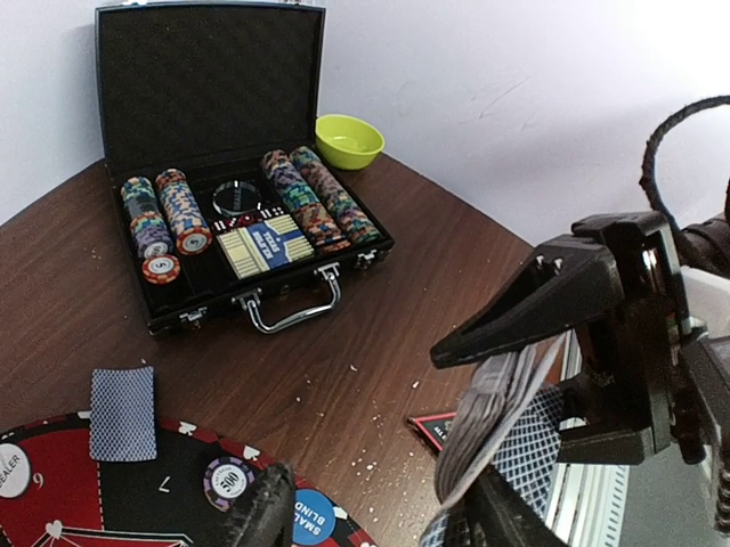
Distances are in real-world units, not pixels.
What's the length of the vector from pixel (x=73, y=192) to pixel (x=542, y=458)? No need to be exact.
56 cm
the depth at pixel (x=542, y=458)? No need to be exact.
12 cm
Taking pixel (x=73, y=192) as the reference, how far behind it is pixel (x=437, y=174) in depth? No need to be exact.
31 cm
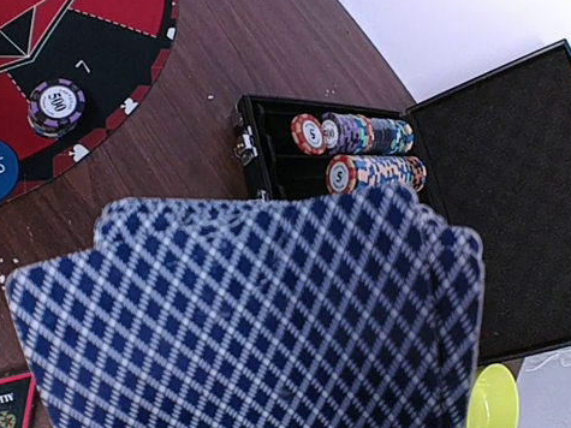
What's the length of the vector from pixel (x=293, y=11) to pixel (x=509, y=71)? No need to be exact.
26 cm
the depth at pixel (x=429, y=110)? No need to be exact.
43 cm
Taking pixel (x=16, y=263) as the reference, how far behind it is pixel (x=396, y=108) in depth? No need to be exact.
27 cm
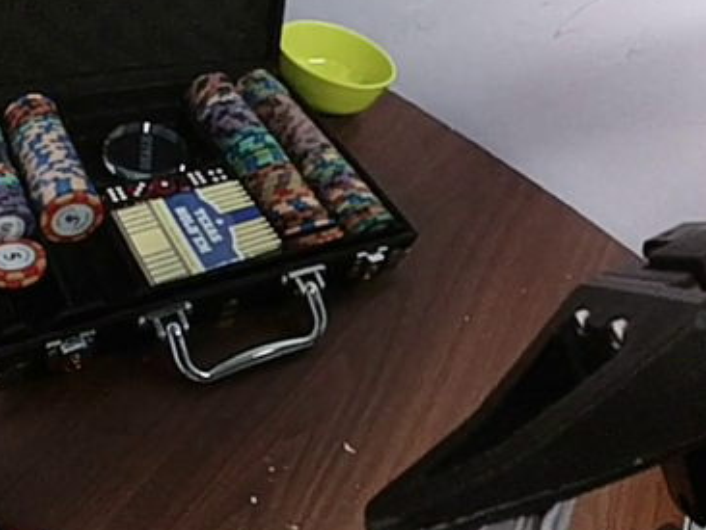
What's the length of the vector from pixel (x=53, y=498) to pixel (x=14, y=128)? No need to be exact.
24 cm
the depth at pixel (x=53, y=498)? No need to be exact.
28 cm
